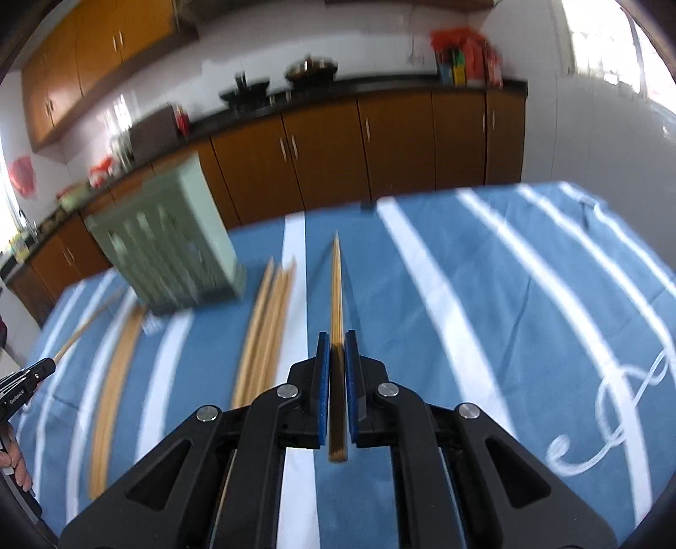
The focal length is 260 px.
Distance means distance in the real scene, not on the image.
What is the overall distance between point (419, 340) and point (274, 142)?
1.223 metres

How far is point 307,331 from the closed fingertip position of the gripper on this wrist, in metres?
0.083

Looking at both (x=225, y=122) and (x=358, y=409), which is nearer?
(x=358, y=409)

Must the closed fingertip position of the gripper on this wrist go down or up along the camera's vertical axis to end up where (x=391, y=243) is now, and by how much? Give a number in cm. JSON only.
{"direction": "up", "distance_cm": 7.0}

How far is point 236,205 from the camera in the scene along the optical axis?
1.296m

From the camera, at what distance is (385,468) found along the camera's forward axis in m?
0.119

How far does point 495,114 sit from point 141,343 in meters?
1.781

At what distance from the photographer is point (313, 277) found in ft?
0.848

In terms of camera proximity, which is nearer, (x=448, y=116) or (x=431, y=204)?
(x=431, y=204)

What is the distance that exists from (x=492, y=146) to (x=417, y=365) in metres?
1.644

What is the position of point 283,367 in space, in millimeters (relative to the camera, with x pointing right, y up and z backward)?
(-41, -70, -184)

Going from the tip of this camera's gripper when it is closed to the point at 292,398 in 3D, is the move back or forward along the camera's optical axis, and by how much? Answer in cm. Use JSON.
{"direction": "back", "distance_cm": 5.9}

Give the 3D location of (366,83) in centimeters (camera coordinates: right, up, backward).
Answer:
(19.6, 128.4, -140.3)

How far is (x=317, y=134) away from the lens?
44.82 inches

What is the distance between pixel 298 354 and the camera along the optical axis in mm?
192

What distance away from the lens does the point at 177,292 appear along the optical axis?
0.773ft

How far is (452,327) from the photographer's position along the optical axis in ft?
0.606

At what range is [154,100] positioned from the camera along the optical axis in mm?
1176

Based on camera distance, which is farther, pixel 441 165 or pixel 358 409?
pixel 441 165

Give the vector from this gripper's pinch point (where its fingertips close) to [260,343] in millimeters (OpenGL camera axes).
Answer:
(-64, -19, -70)

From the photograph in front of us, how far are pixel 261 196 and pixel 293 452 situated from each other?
1.327 m

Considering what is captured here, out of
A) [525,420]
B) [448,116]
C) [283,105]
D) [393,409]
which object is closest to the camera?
[393,409]

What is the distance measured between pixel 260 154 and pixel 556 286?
1.280 metres

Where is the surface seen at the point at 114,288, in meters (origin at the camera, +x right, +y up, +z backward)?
(-0.378, -0.023, -0.320)

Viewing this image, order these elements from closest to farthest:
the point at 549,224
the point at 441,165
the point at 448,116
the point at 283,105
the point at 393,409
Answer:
the point at 393,409, the point at 549,224, the point at 283,105, the point at 448,116, the point at 441,165

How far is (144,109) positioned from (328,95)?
139.6 cm

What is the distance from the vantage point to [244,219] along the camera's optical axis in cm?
135.9
